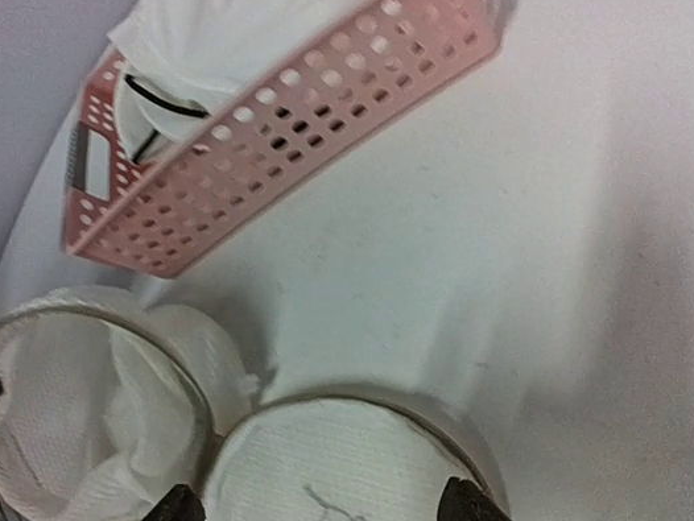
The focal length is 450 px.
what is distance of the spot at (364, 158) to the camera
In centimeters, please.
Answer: 25.6 cm
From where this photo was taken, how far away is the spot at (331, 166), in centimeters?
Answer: 26.7 cm
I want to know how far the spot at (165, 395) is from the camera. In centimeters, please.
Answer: 20.2 cm
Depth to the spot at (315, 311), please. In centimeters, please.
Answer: 23.6 cm
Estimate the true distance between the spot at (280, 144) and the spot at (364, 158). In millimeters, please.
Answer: 49 mm
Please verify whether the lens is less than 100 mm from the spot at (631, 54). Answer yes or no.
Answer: No
